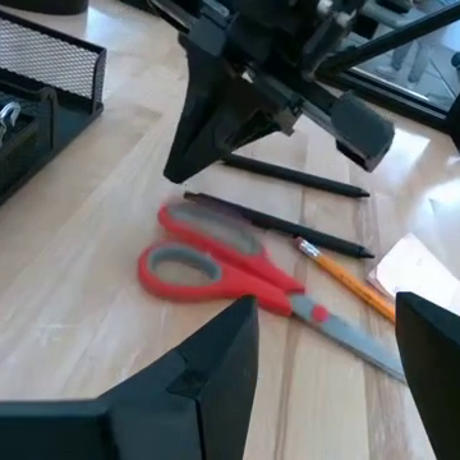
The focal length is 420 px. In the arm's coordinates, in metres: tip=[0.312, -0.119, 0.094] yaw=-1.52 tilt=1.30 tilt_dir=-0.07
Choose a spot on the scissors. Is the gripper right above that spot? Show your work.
Scissors: pixel (219, 248)
Where the gripper would land: below the picture
Gap right in the picture ≈ -0.017 m
Gap up in the picture ≈ 0.121 m
Picture right, in the arm's axes = (cos(yaw), sin(yaw)) = (cos(-1.52), sin(-1.52)) = (0.051, -0.999)
Picture up, in the arm's axes = (-sin(yaw), cos(yaw)) = (0.999, 0.051)
Move = gap right × picture right + gap up × picture up = -0.017 × (0.051, -0.999) + 0.121 × (0.999, 0.051) = (0.120, 0.023) m
Goal = tip + move = (0.312, -0.119) + (0.120, 0.023) = (0.432, -0.096) m
Length of the move = √(0.120² + 0.023²) = 0.122 m
Lined up (within 0.02 m)? 0.122 ≥ 0.02, so no
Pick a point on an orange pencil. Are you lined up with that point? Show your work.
Orange pencil: pixel (331, 267)
Where the gripper would land: below the picture
Gap right in the picture ≈ 0.059 m
Gap up in the picture ≈ 0.134 m
Picture right, in the arm's axes = (cos(yaw), sin(yaw)) = (cos(-1.52), sin(-1.52)) = (0.051, -0.999)
Picture up, in the arm's axes = (-sin(yaw), cos(yaw)) = (0.999, 0.051)
Move = gap right × picture right + gap up × picture up = 0.059 × (0.051, -0.999) + 0.134 × (0.999, 0.051) = (0.137, -0.052) m
Goal = tip + move = (0.312, -0.119) + (0.137, -0.052) = (0.449, -0.171) m
Length of the move = √(0.137² + (-0.052)²) = 0.147 m
Lined up (within 0.02 m)? 0.147 ≥ 0.02, so no
